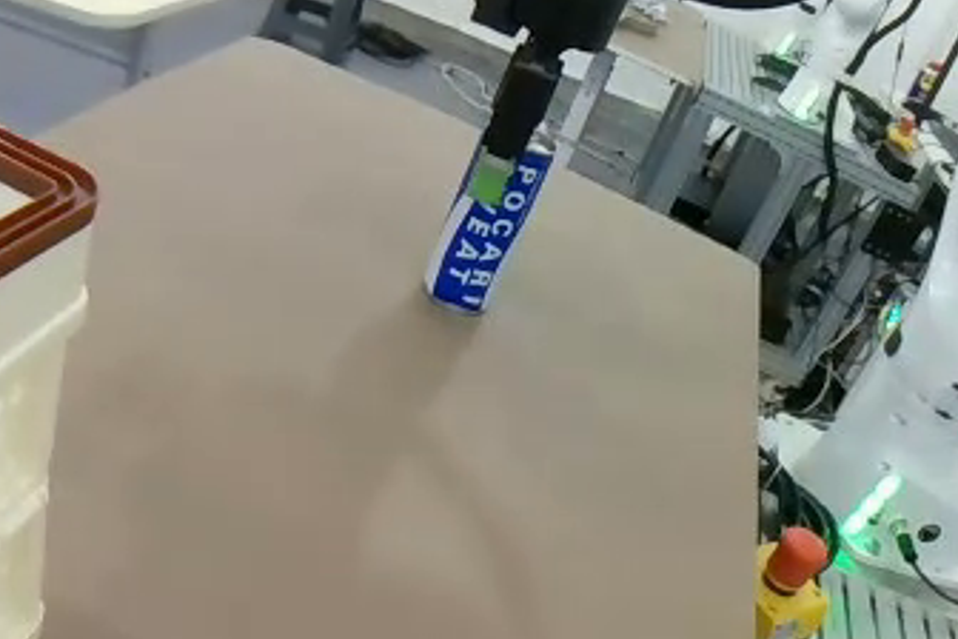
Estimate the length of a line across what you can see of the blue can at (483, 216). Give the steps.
Actual size ~ 4.9 cm
Edges: (454, 203), (519, 233)
Size in the image = sqrt((519 - 454)**2 + (233 - 203)**2) = 72 px
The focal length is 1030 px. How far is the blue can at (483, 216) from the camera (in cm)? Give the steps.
Distance from the camera = focal length * actual size / size in the image = 1030 * 4.9 / 72 = 70.1 cm
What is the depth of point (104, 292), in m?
0.573
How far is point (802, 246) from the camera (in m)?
2.688
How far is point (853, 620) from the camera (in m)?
0.857
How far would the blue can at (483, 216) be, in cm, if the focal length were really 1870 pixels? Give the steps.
Distance from the camera = focal length * actual size / size in the image = 1870 * 4.9 / 72 = 127.3 cm
